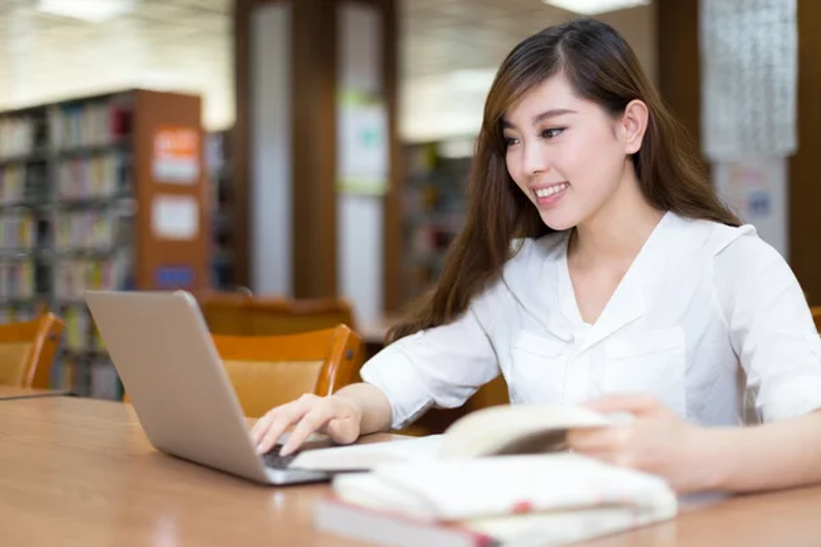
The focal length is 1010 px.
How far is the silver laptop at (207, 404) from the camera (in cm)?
115.0
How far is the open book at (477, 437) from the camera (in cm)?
92.4
